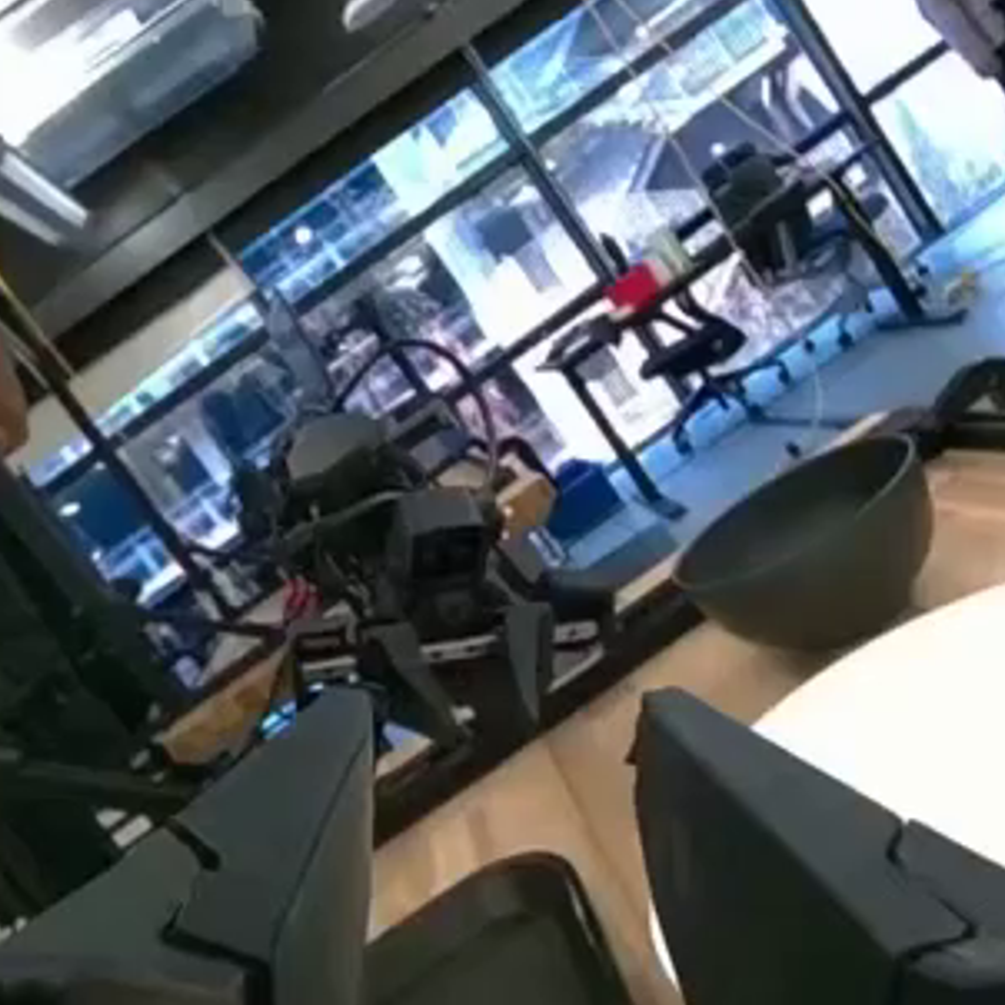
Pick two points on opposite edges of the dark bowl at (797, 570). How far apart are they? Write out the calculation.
Physical size ≈ 13.0 cm
Edges: (707, 614), (930, 502)
Apparent size = √((930 − 707)² + (614 − 502)²) = 250 px
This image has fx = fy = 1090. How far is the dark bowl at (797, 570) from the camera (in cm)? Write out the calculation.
Depth = focal length × physical size ÷ apparent size = 1090 × 13.0 ÷ 250 = 56.7 cm
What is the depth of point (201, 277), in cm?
386.8
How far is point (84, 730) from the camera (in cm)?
207.3
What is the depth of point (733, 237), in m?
3.917
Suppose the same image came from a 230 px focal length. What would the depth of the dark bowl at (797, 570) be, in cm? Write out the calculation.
Depth = focal length × physical size ÷ apparent size = 230 × 13.0 ÷ 250 = 12.0 cm
